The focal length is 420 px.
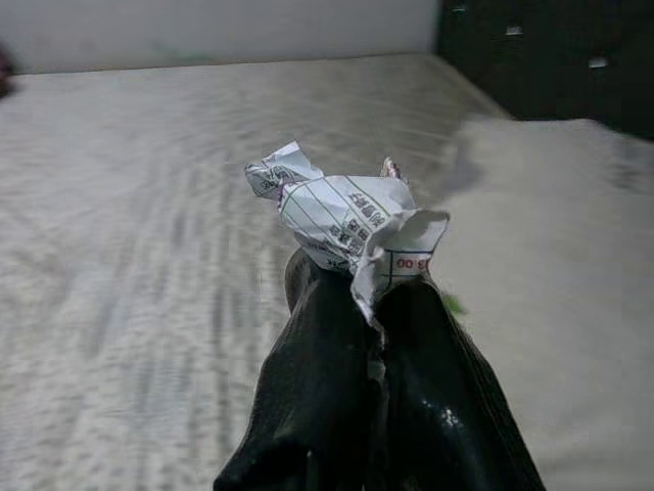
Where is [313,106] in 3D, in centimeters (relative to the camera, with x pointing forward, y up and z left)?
(97.2, 32.3, 3.4)

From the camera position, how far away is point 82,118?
36.86 inches

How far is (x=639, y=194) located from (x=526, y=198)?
0.395 feet

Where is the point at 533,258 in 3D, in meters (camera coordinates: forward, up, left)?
(0.356, -0.012, -0.178)

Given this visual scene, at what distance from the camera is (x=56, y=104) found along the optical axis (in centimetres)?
99.2

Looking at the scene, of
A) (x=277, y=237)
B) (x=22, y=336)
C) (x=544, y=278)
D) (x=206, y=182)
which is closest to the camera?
(x=544, y=278)

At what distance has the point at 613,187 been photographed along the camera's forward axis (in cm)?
42.9

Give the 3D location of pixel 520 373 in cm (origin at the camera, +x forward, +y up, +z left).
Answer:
(29.3, -9.2, -13.7)

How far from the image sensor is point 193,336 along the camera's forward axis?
483 millimetres

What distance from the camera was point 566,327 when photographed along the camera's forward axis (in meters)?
0.308

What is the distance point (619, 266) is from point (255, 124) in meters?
0.744

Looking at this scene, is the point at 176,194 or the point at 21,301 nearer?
the point at 21,301

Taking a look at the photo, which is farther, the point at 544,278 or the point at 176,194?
the point at 176,194

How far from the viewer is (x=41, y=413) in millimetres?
413

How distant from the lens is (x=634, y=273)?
342mm

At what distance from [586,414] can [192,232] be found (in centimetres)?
53.2

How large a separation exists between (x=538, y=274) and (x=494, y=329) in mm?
68

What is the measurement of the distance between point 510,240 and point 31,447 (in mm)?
485

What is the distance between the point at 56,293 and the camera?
1.759 feet

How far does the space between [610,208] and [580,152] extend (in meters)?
0.110

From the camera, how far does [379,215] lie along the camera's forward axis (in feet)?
0.220

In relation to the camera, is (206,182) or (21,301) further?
(206,182)

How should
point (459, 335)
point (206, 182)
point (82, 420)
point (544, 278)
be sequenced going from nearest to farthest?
point (459, 335), point (544, 278), point (82, 420), point (206, 182)
